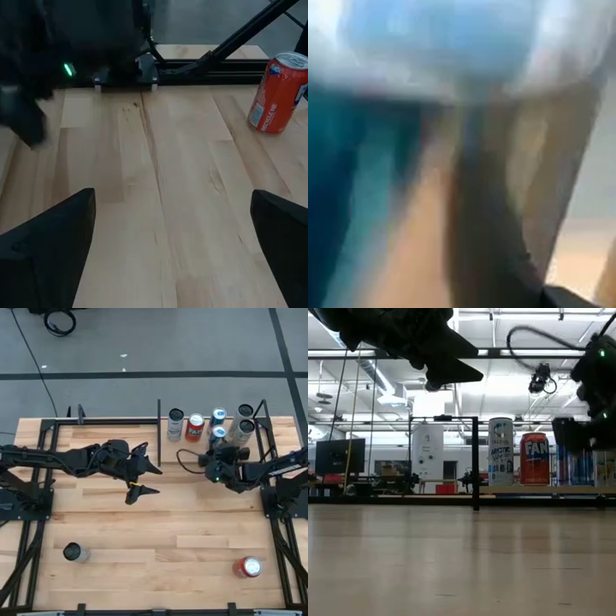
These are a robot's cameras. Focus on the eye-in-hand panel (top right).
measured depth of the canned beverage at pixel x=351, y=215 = 83 mm
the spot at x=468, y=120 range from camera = 82 mm
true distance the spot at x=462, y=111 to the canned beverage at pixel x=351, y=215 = 18 mm
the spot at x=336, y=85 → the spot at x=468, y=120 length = 16 mm
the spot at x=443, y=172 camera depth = 83 mm
